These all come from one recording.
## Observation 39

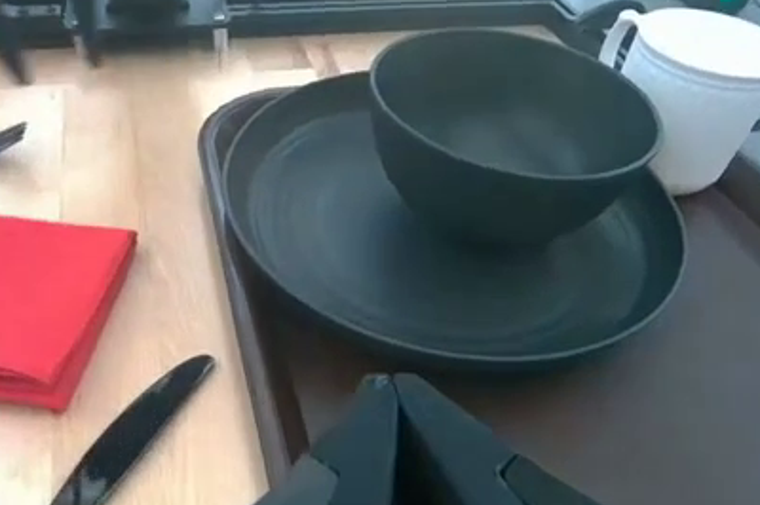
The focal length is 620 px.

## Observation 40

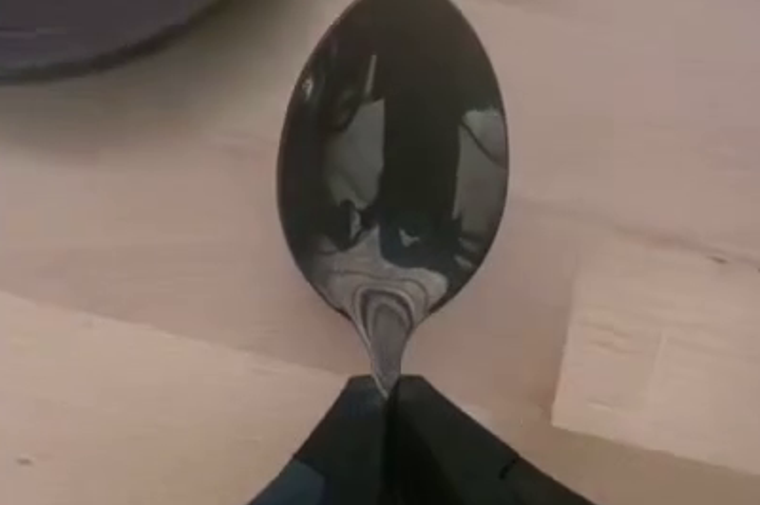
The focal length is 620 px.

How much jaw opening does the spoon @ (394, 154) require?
4.3cm.
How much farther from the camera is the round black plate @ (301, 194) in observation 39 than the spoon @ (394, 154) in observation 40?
24.9cm.
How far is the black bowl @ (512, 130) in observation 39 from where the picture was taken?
37.0cm.
